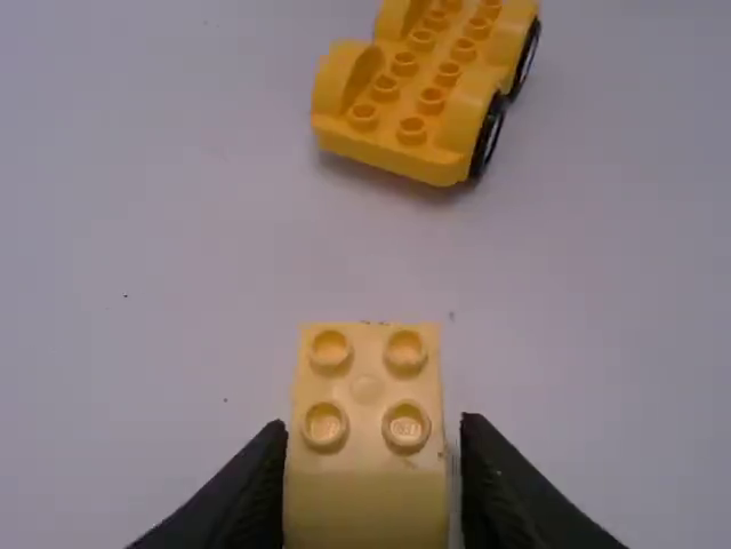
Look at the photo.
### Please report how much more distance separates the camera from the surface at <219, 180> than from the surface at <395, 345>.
0.061 m.

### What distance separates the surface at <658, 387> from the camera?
0.114 m.

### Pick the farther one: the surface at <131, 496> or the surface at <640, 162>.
The surface at <640, 162>.

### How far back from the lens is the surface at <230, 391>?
0.116 m.

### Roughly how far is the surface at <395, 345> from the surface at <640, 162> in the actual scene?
0.123 m.

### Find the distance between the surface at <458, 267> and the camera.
0.135 m.

